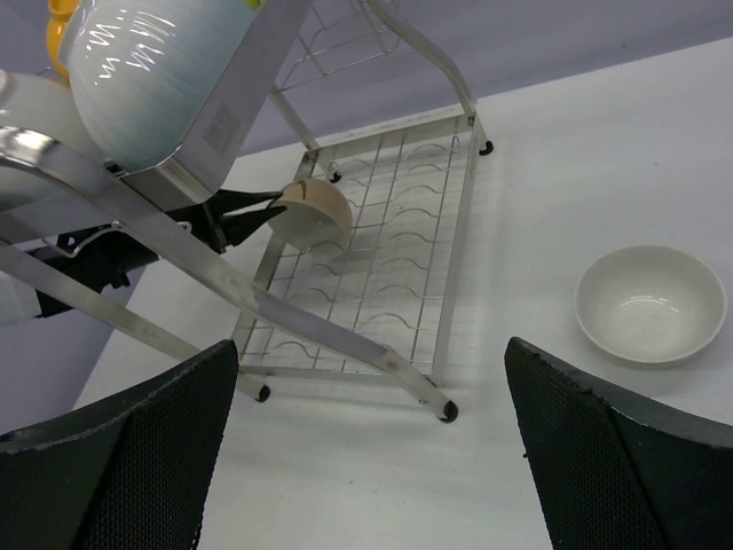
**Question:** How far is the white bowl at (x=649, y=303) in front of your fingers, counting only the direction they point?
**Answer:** About 18.0 centimetres

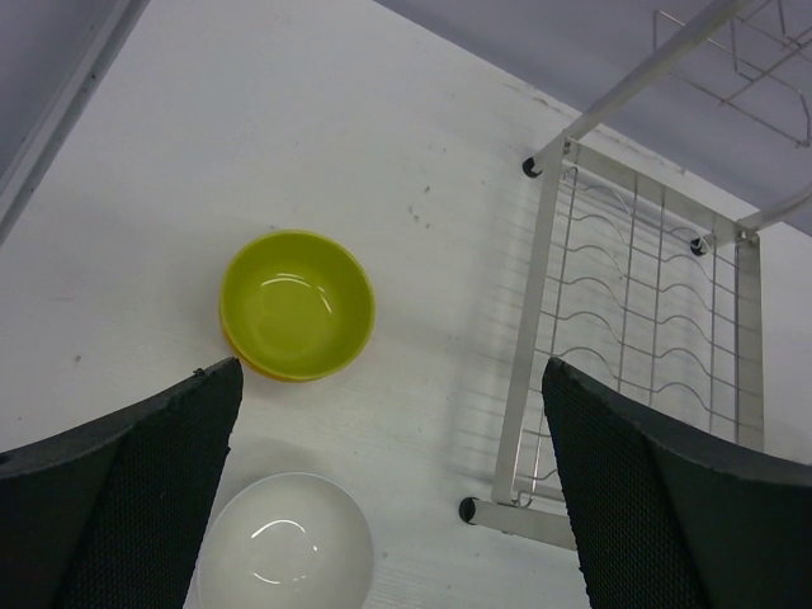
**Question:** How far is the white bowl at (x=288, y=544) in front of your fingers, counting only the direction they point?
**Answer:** About 3.8 centimetres

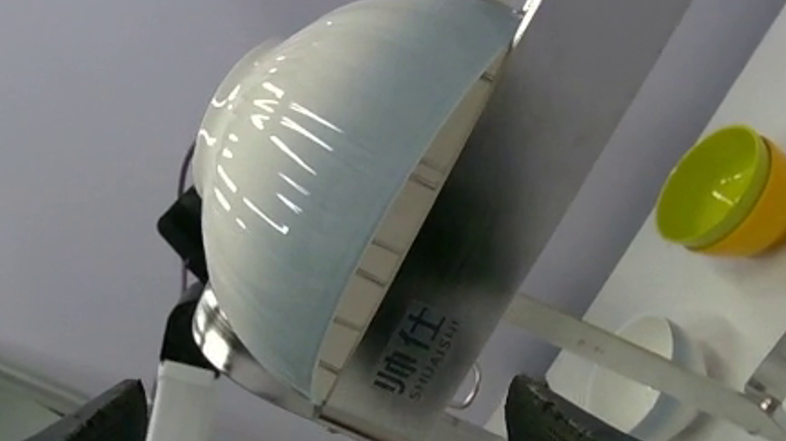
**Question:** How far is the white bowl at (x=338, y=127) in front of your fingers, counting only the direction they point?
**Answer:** About 3.8 centimetres

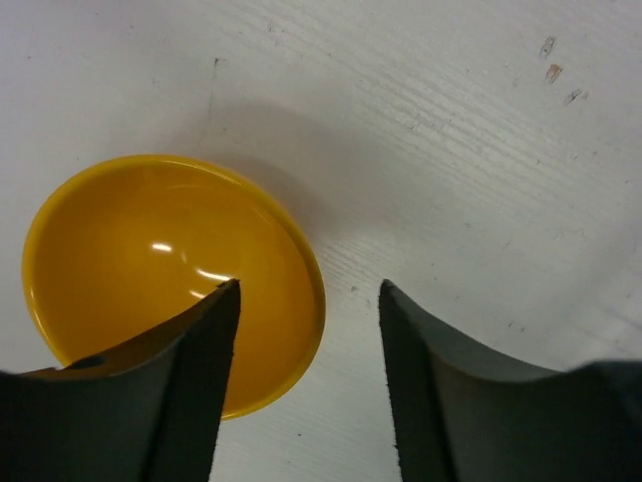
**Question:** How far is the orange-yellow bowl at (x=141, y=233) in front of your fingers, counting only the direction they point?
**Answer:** About 4.2 centimetres

